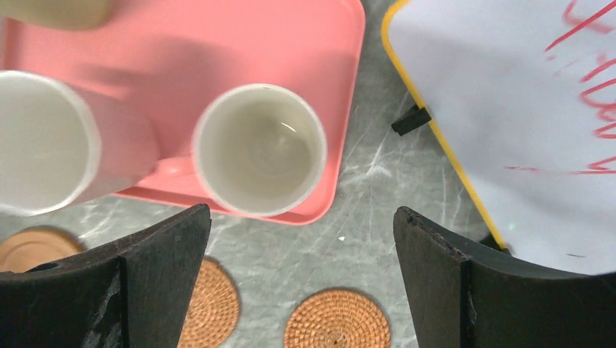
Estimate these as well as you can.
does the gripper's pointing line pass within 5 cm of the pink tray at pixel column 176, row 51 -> No.
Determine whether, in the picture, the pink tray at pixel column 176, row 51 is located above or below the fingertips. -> Above.
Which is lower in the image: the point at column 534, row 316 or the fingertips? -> The point at column 534, row 316.
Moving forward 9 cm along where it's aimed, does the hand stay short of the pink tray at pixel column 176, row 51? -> Yes.
